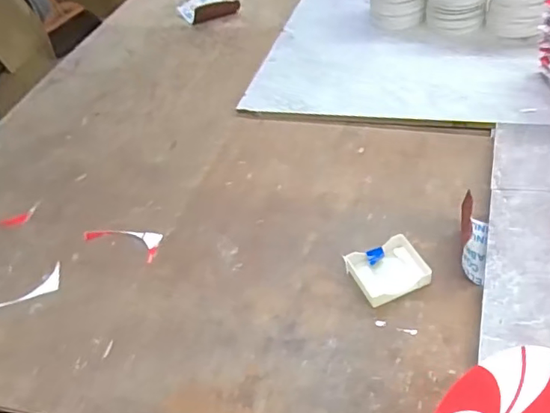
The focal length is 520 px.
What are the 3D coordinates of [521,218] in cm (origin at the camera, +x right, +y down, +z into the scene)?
(28.5, 1.2, 56.8)

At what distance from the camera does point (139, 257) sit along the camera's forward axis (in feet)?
2.18

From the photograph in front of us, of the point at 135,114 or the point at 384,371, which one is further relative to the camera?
the point at 135,114

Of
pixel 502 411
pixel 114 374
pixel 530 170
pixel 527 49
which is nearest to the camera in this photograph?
pixel 502 411

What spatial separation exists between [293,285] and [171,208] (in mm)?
226

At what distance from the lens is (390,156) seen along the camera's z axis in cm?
72.6

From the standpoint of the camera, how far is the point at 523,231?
1.813ft

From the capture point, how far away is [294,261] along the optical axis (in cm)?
61.4

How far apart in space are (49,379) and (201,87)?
554 millimetres

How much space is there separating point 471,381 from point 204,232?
1.493 feet

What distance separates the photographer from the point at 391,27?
37.44 inches

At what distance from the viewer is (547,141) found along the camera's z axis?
2.179 ft

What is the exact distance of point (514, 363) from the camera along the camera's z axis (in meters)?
0.26

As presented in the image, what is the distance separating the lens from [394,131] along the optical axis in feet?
2.50

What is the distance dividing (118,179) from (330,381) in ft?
1.49

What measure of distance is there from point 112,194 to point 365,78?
41.6 cm

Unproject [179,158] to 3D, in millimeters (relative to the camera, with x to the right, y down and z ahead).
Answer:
(-129, -63, 808)

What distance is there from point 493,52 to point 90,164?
2.100 feet

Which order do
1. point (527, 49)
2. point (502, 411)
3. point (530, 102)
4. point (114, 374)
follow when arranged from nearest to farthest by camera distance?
point (502, 411)
point (114, 374)
point (530, 102)
point (527, 49)

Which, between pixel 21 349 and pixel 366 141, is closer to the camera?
pixel 21 349

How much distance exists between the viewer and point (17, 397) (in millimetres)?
552

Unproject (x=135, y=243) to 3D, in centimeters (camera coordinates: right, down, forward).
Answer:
(-16.6, 5.1, 68.5)

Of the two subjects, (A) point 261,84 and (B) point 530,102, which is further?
(A) point 261,84
